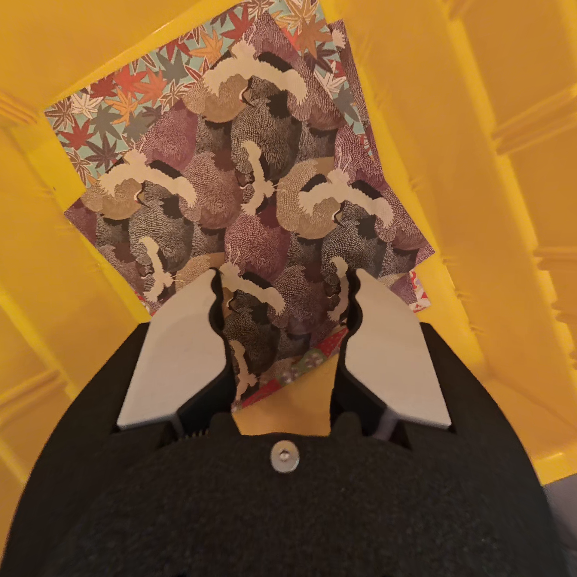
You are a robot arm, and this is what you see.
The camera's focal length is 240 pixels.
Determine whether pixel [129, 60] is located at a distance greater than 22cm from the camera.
no

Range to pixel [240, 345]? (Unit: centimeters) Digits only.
15.0

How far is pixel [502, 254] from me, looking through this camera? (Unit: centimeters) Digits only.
10.1

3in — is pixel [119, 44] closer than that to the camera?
no

